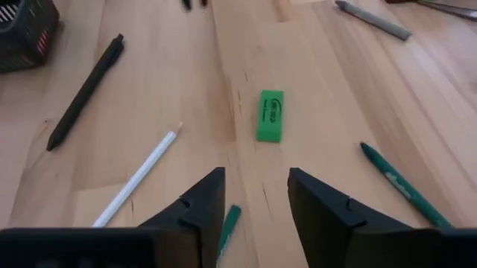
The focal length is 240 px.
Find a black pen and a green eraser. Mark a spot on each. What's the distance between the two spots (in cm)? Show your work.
Black pen: pixel (83, 93), depth ≈ 23.3 cm
Green eraser: pixel (270, 116), depth ≈ 20.5 cm
Gap in the image plane ≈ 17.9 cm
Depth gap = 23.3 − 20.5 = 2.8 cm
Straight-line distance = √(gap in the image plane² + depth gap²) = √(17.9² + 2.8²) = 18.1 cm
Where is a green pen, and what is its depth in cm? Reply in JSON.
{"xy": [402, 186], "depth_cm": 17.1}
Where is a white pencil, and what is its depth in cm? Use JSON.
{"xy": [138, 179], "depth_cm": 19.0}
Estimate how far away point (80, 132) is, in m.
0.220
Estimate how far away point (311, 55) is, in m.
0.243
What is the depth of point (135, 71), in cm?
25.2
